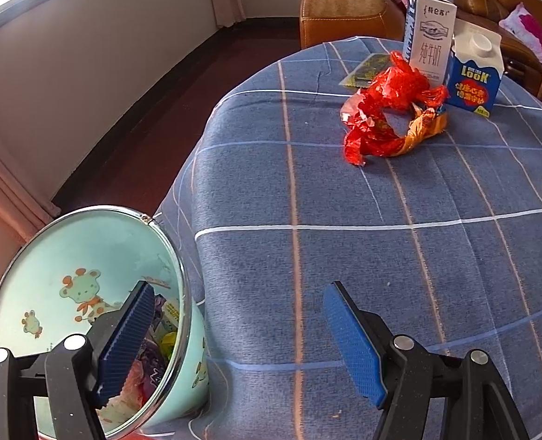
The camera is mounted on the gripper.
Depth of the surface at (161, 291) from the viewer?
34.7 cm
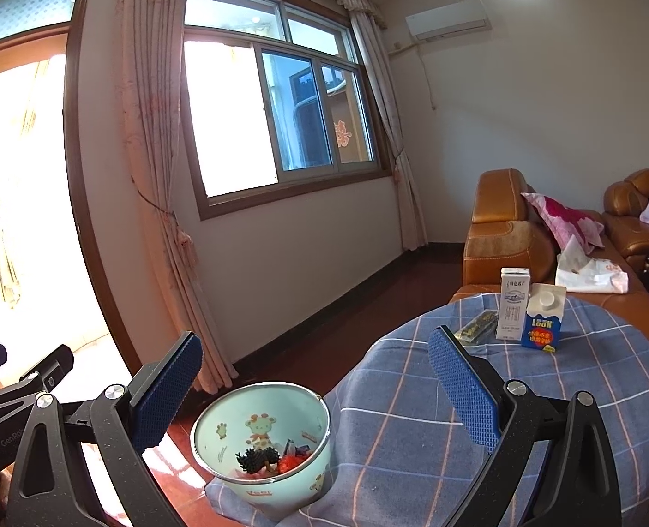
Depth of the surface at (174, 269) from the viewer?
102.7 cm
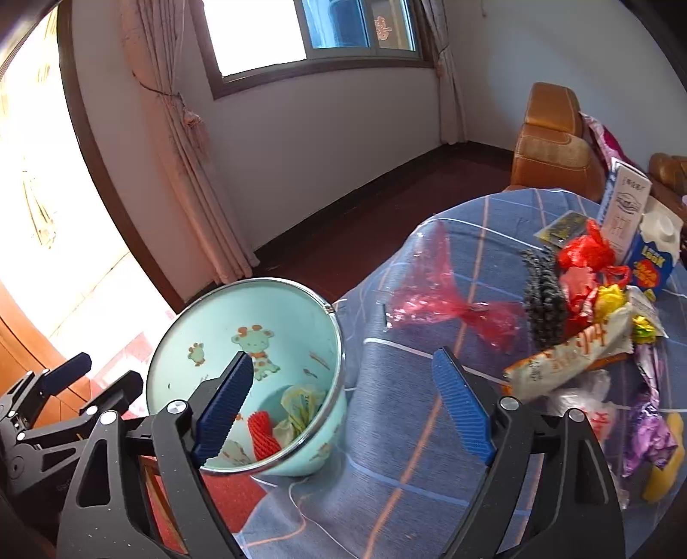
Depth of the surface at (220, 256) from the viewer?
100.4 cm
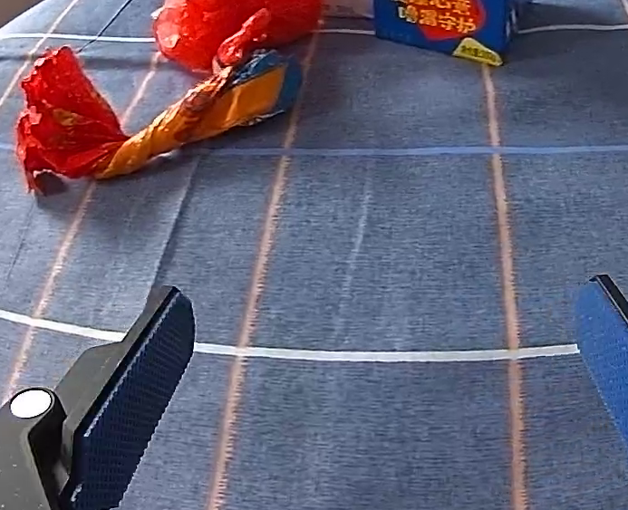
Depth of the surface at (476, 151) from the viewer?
22.7 cm
